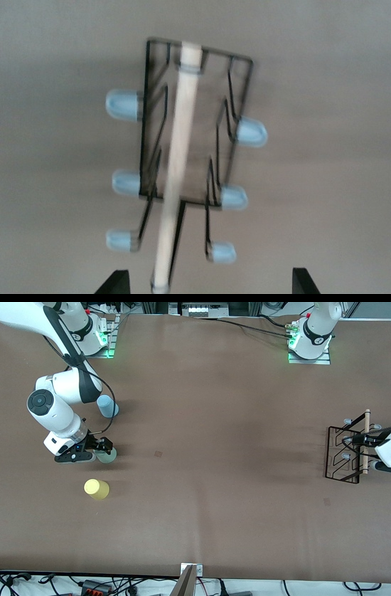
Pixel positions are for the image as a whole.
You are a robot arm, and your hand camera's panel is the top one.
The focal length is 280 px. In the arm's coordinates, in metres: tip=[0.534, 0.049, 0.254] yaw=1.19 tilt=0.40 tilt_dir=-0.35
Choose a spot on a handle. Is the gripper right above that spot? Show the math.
Handle: at (174, 166)
Where the gripper would land: (219, 127)
Gap right in the picture ≈ -0.033 m
Gap up in the picture ≈ 0.030 m, ignoring height (the point only appears below the landing spot because of the viewpoint)
Picture right, in the arm's axes = (cos(yaw), sin(yaw)) = (cos(1.19), sin(1.19)) = (0.372, 0.928)
Picture up, in the arm's axes = (-sin(yaw), cos(yaw)) = (-0.928, 0.372)
Move = gap right × picture right + gap up × picture up = -0.033 × (0.372, 0.928) + 0.030 × (-0.928, 0.372) = (-0.040, -0.019) m
Target = tip + move = (0.534, 0.049) + (-0.040, -0.019) = (0.494, 0.030) m
Length of the move = √((-0.040)² + (-0.019)²) = 0.044 m
Lined up (within 0.02 m)? 0.044 ≥ 0.02, so no
